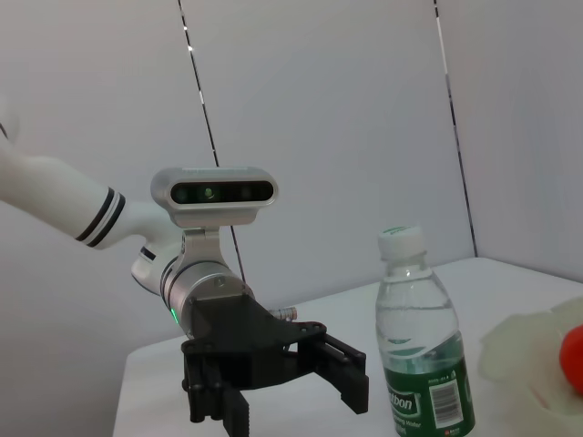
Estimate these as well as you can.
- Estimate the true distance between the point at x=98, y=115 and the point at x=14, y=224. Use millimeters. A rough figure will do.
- 194 millimetres
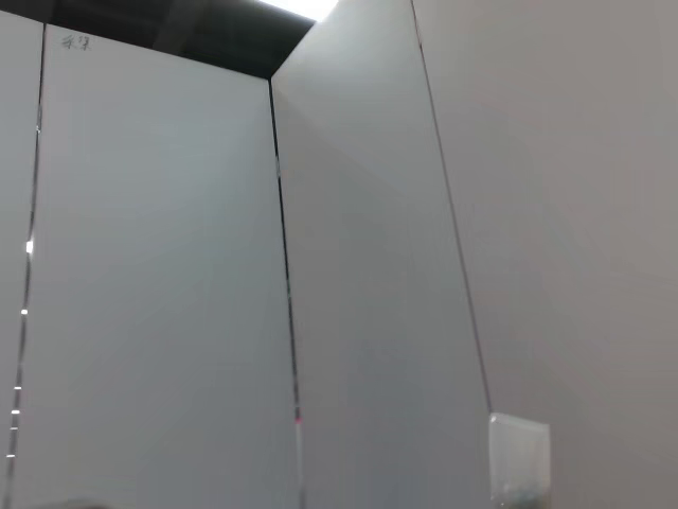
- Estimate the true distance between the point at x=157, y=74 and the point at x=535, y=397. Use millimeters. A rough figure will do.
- 821 millimetres
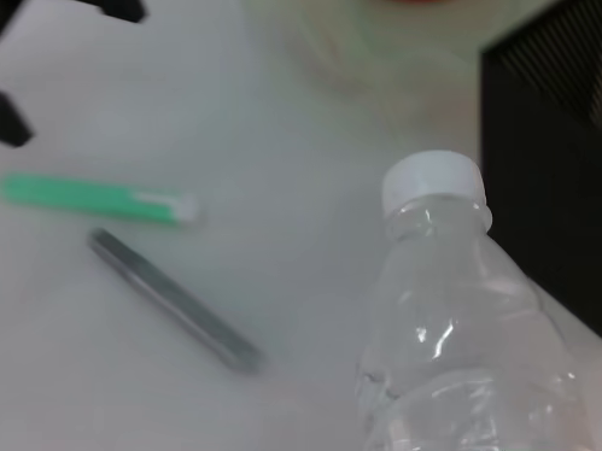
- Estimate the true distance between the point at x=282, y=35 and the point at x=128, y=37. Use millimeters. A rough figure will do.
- 101 millimetres
